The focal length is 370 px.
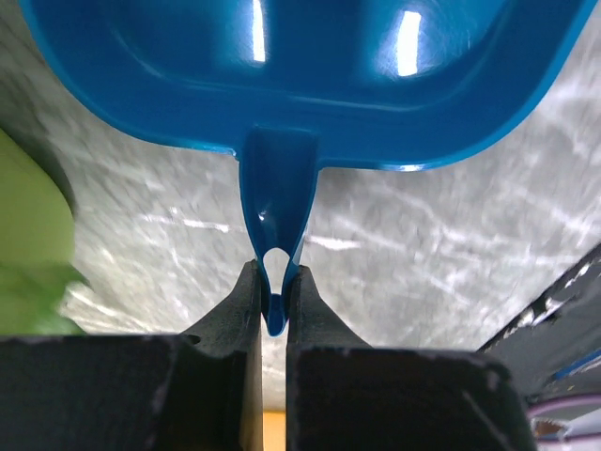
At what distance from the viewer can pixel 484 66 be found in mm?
95

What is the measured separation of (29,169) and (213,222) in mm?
77

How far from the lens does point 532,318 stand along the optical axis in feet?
0.698

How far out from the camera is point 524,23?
8.5 cm

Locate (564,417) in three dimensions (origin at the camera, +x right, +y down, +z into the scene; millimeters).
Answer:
(236, 169, 323)

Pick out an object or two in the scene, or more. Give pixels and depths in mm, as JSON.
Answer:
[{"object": "blue dustpan", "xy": [310, 75], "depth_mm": 107}]

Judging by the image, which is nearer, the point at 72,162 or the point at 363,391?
the point at 363,391

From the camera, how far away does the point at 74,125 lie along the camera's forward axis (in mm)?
142

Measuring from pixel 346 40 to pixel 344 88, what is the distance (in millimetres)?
13

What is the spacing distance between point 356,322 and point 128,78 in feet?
0.639

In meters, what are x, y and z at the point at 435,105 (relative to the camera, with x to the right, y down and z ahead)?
(0.038, -0.034, 0.101)

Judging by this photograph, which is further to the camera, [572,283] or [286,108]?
[572,283]

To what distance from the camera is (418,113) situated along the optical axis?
0.101m

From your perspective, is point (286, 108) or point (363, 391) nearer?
point (363, 391)

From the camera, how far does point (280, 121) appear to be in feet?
0.322

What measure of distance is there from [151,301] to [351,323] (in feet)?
0.442

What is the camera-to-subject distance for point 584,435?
1.171 feet

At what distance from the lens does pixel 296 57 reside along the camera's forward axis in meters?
0.105
